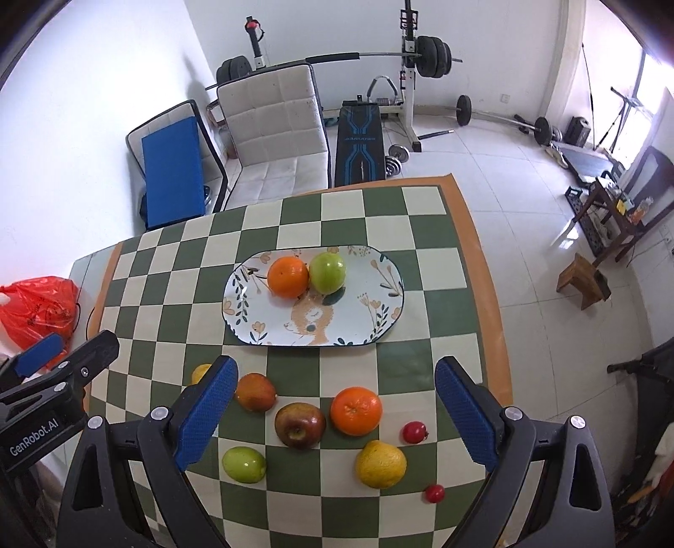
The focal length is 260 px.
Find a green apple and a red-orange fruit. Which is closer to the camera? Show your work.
Green apple: at (327, 272), depth ≈ 34.6 cm
Red-orange fruit: at (255, 392), depth ≈ 28.9 cm
Comparison: 28.9 < 34.6
Answer: red-orange fruit
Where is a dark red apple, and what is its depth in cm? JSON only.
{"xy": [300, 425], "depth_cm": 26.2}
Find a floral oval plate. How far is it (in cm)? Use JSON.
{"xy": [371, 329], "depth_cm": 34.2}
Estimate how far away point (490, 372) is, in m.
0.304
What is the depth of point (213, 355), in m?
0.366
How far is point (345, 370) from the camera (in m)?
0.337
